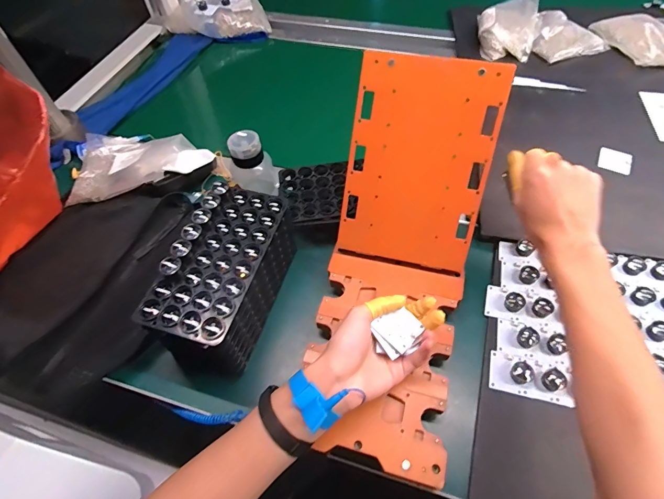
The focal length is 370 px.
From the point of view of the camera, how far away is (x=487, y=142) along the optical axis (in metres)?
0.41

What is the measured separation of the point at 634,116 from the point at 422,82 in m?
0.49

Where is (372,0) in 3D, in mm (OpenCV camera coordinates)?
(135, -841, 1260)

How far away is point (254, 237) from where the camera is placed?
431mm

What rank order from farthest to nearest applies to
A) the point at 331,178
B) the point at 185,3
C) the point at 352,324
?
the point at 185,3, the point at 331,178, the point at 352,324

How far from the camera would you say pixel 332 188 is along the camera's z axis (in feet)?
1.74

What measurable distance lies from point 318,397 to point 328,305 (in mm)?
141

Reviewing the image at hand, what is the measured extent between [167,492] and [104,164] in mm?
517

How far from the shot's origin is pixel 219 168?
627 mm

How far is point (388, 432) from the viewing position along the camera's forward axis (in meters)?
0.38

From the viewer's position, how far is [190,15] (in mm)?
897

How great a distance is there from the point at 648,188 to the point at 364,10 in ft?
3.58

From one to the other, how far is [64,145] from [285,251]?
0.47 meters

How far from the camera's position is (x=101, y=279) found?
0.49 meters

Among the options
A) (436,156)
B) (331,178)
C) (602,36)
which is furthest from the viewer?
(602,36)

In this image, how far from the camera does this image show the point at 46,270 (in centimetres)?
49.0

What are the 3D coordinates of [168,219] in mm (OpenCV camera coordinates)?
(-232, -42, 530)

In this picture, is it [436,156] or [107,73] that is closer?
[436,156]

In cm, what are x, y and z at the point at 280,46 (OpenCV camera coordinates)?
(-12.3, -48.2, 88.6)

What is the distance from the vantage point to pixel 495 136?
0.41m

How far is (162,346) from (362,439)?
0.26m

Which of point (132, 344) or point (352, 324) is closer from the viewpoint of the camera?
point (352, 324)

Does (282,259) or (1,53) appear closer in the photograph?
(282,259)
